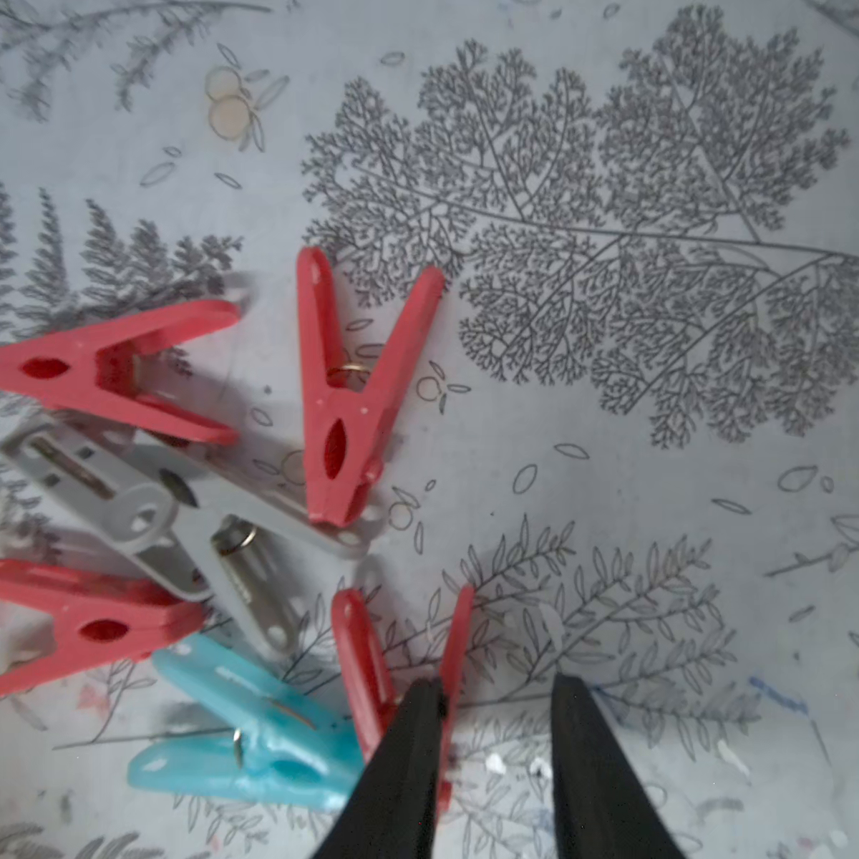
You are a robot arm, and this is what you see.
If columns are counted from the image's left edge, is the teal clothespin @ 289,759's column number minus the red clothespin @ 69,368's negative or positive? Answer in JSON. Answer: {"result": "positive"}
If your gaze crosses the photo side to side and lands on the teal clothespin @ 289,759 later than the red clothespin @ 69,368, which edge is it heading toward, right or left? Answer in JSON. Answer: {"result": "right"}
